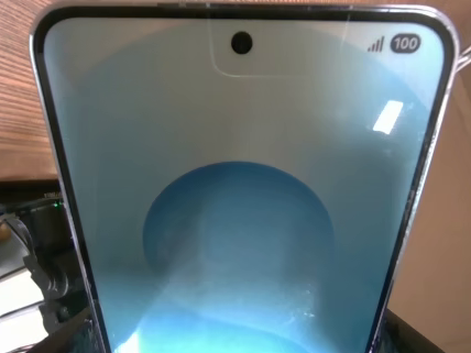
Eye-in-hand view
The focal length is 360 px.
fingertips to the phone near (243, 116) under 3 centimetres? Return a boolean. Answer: False
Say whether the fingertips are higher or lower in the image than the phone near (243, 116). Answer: Lower
